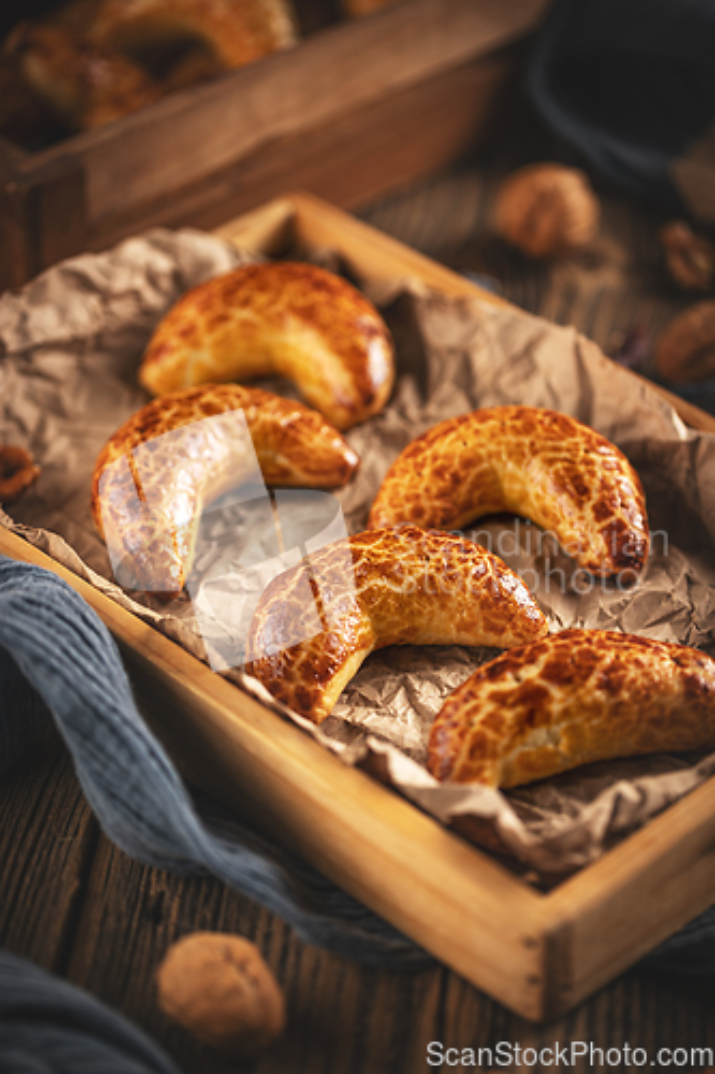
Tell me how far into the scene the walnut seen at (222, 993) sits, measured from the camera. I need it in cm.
48.6 cm.
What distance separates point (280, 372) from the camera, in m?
0.690 m.
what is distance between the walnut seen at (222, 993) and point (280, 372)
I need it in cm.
27.9 cm.
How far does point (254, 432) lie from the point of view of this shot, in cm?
63.3 cm.
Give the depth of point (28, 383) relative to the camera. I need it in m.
0.670 m.
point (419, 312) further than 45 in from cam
No.
